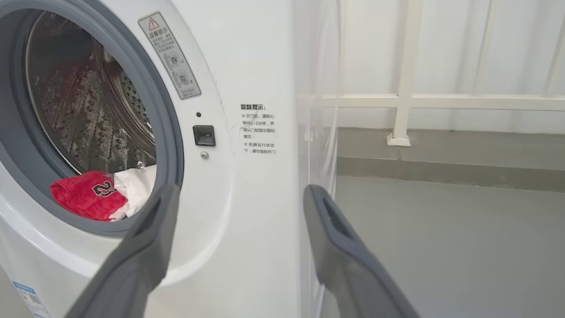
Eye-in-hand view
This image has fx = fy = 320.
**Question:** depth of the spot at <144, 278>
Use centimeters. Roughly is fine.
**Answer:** About 7 cm

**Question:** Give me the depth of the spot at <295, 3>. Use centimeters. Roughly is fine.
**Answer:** About 22 cm

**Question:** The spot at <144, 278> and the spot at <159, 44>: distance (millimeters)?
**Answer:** About 243 mm

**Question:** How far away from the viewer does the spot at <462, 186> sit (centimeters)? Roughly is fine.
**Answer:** About 103 cm

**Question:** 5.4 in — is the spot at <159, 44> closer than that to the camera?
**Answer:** No

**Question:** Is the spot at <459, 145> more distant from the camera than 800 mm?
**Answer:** Yes

